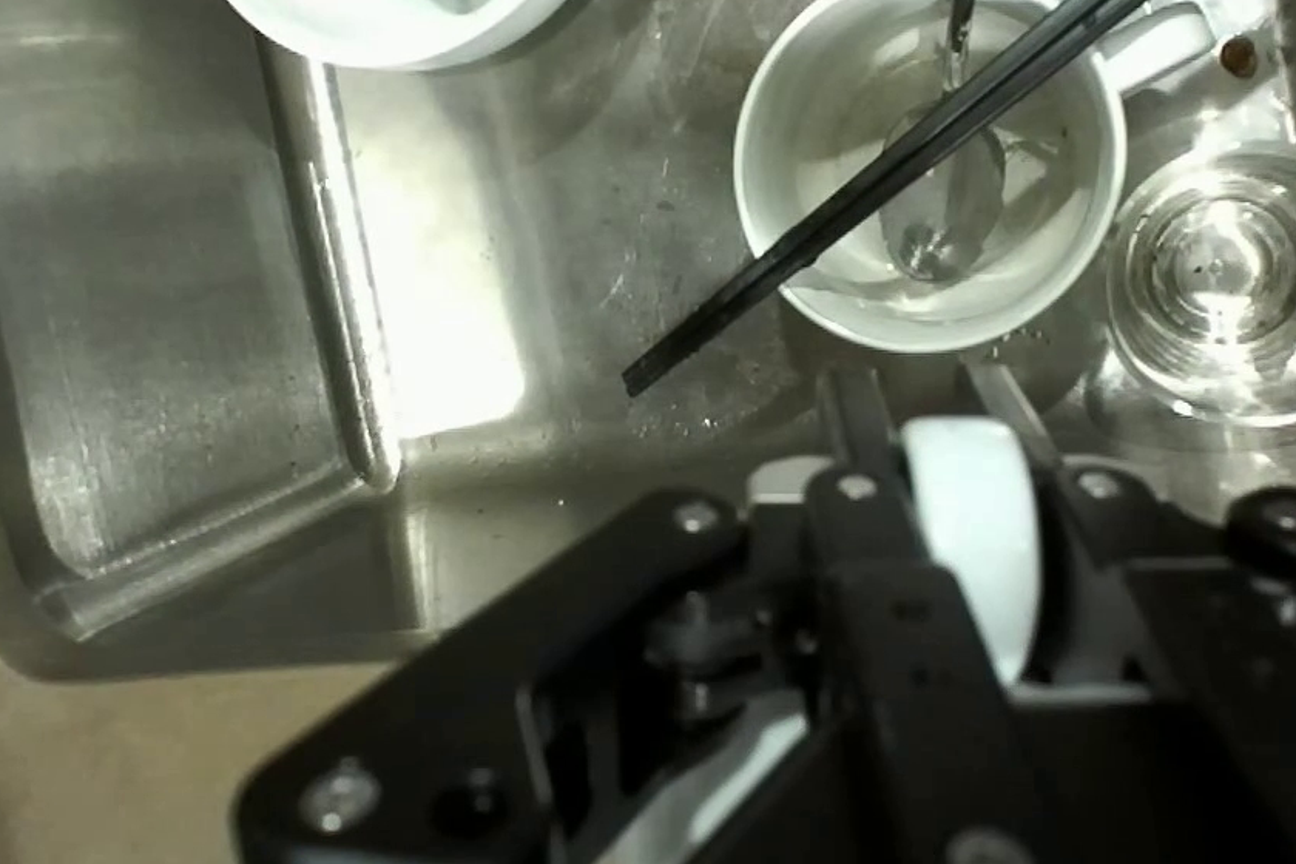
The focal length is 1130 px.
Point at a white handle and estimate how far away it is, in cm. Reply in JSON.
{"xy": [1167, 37], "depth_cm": 30.5}
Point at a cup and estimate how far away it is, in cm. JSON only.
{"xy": [844, 79], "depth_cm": 35.1}
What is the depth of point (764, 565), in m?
0.124
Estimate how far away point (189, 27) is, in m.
0.424
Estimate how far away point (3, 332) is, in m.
0.335
